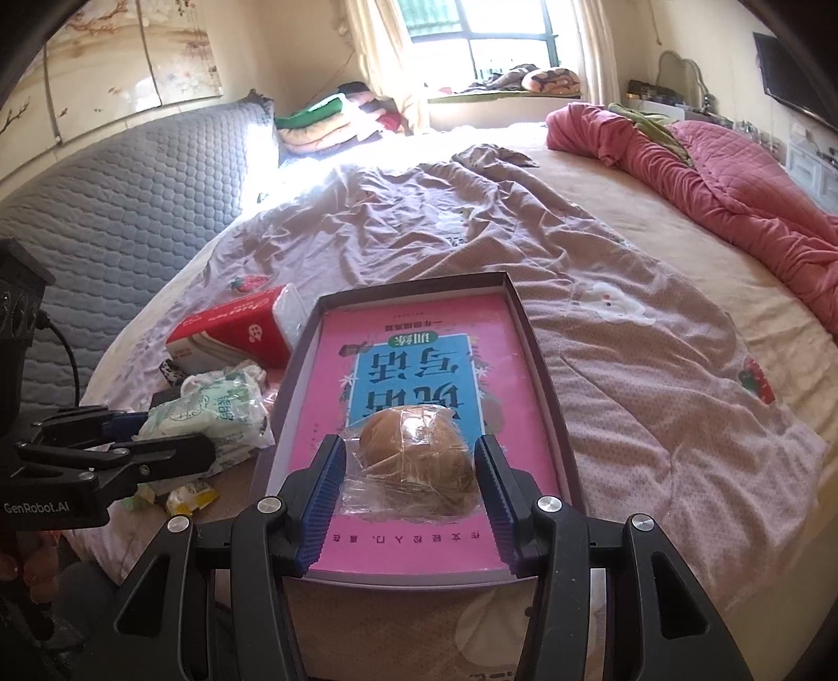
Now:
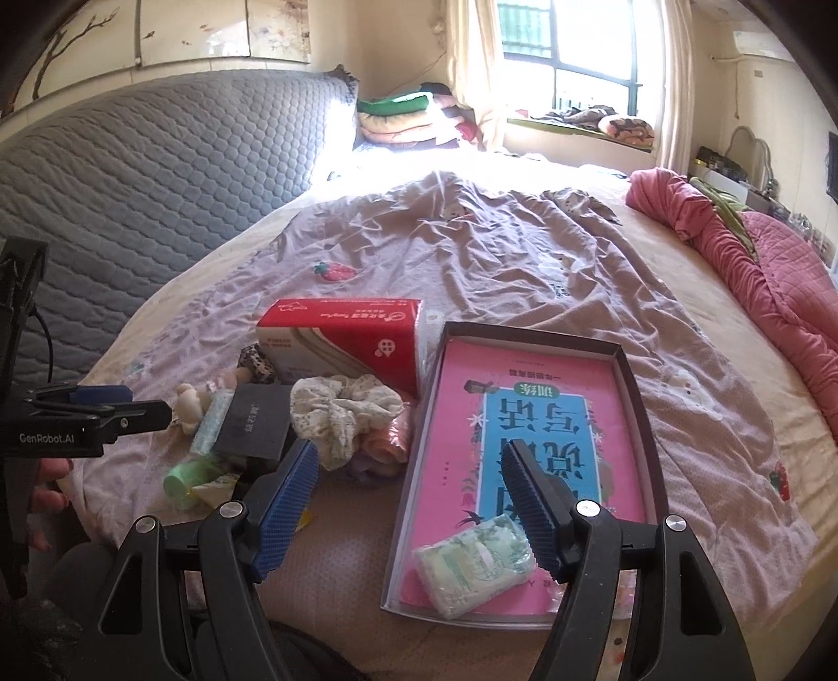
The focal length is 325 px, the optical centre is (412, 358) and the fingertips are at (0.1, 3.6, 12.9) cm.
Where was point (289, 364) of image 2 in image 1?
[196, 370]
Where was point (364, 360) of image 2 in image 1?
[244, 348]
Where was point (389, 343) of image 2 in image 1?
[256, 328]
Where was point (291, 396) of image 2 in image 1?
[181, 392]
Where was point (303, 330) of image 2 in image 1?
[196, 337]
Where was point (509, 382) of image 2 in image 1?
[384, 337]
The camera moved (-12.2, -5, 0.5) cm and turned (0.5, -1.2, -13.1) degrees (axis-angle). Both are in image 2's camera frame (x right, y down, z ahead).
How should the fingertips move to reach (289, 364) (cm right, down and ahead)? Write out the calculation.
Match in image 1: (196, 370)
Lens distortion: too large to triangulate
Estimated depth ≈ 34.1 cm
Right of the camera ≈ -13.7 cm
Down from the camera ≈ 0.7 cm
Offset = (right, down, depth) − fingertips = (-13.7, 0.7, 34.1) − (0.1, 3.6, 12.9) = (-13.8, -2.9, 21.2) cm
If I closed now, would that point be between the fingertips? no
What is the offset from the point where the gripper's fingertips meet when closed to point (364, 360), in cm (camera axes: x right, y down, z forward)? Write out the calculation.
Match in image 1: (244, 348)
Lens distortion: too large to triangulate
Estimated depth ≈ 32.2 cm
Right of the camera = (x − centre x) × depth / focal length = (364 − 412) × 32.2 / 325 = -4.8 cm
Down from the camera = (y − centre y) × depth / focal length = (360 − 358) × 32.2 / 325 = 0.2 cm
Offset = (right, down, depth) − fingertips = (-4.8, 0.2, 32.2) − (0.1, 3.6, 12.9) = (-4.9, -3.4, 19.3) cm
If I closed now, would that point be between the fingertips? no
